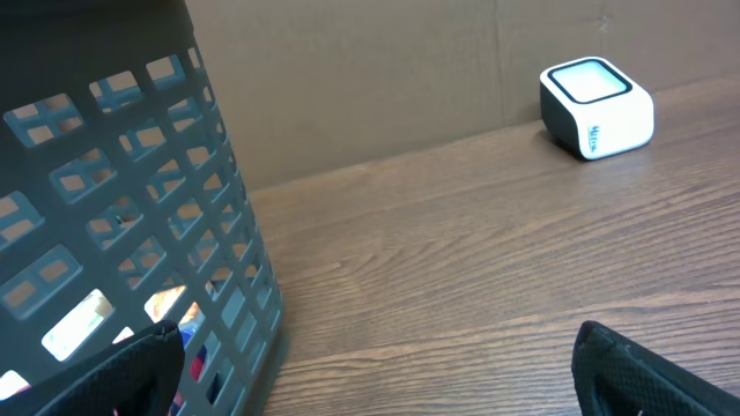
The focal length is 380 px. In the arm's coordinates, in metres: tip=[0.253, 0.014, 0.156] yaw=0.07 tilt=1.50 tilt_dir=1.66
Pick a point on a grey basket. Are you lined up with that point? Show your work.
Grey basket: pixel (130, 230)
Spot straight below the gripper: below the image
Offset right in the image ≈ -0.095 m
Offset up in the image ≈ 0.060 m
Image right, in the arm's axes = (cos(yaw), sin(yaw)) = (cos(0.07), sin(0.07)) = (0.998, 0.070)
Image up, in the arm's axes = (-sin(yaw), cos(yaw)) = (-0.070, 0.998)
Move = offset right × image right + offset up × image up = -0.095 × (0.998, 0.070) + 0.060 × (-0.070, 0.998) = (-0.099, 0.053) m
Target = tip + move = (0.253, 0.014) + (-0.099, 0.053) = (0.154, 0.067) m
Distance to move = √((-0.099)² + 0.053²) = 0.112 m
Lined up (within 0.02 m)? 0.112 ≥ 0.02, so no
